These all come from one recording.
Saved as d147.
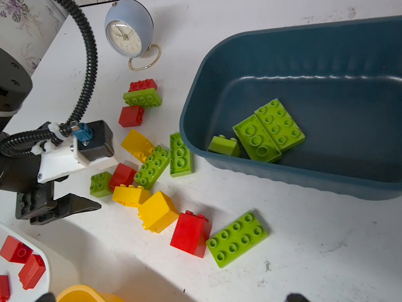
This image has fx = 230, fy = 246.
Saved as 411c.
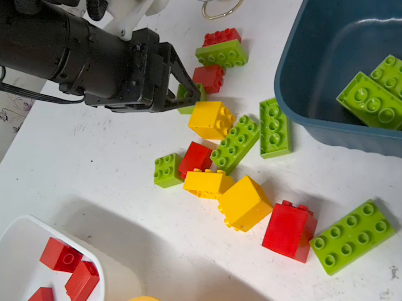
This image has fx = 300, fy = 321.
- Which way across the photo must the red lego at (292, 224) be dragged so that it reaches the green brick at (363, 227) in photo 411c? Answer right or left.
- Right
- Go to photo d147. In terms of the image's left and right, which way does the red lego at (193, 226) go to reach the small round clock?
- Left
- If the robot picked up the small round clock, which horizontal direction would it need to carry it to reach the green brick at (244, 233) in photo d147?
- Right
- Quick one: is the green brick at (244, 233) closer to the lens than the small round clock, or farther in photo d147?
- Closer
